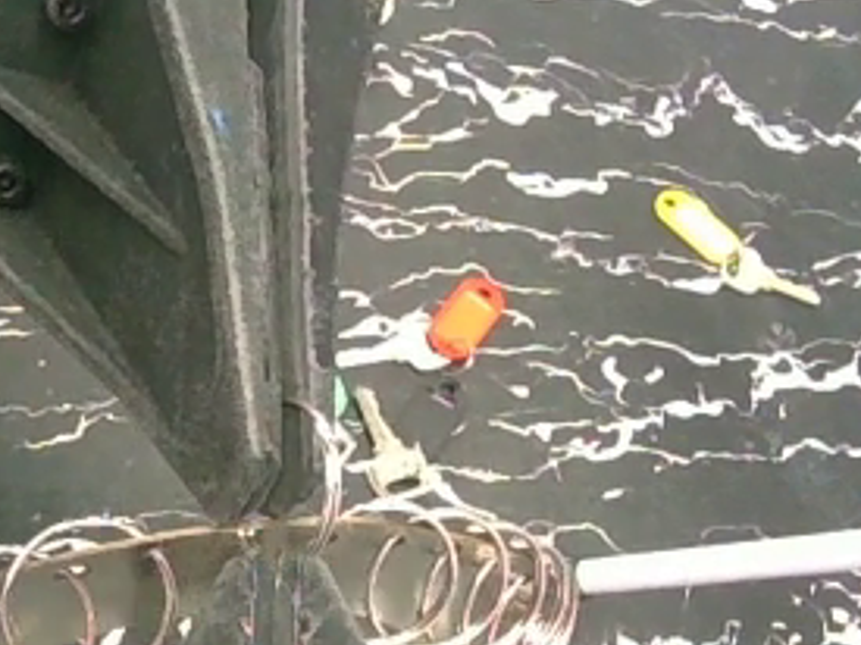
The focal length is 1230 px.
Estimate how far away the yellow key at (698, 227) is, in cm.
61.5
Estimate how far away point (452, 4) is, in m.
0.654
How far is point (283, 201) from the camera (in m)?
0.165
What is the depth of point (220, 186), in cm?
15.7
